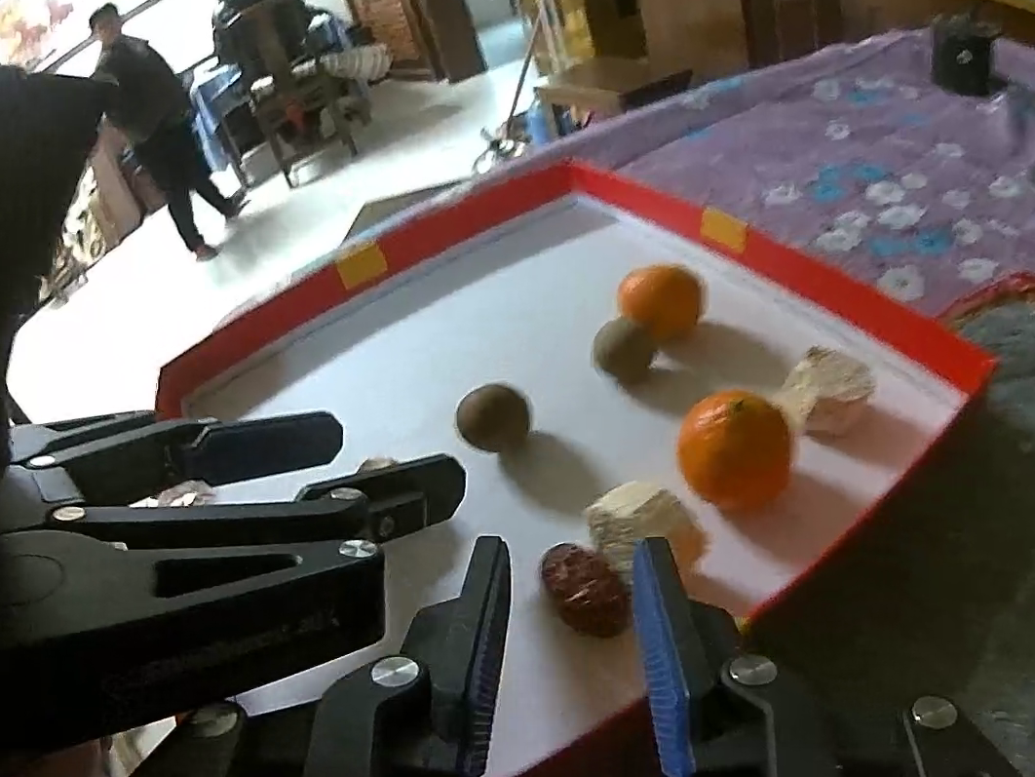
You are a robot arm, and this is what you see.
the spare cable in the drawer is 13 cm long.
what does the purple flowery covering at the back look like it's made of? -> it looks like it's made of fabric.
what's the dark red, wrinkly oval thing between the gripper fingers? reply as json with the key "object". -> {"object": "dried red date"}
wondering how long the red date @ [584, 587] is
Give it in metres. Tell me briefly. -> around 0.029 meters
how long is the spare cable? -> 13 cm
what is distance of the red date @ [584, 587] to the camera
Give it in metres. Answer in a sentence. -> The depth is 0.148 meters.
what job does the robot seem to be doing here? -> it seems to be picking up food items from a shallow tray.
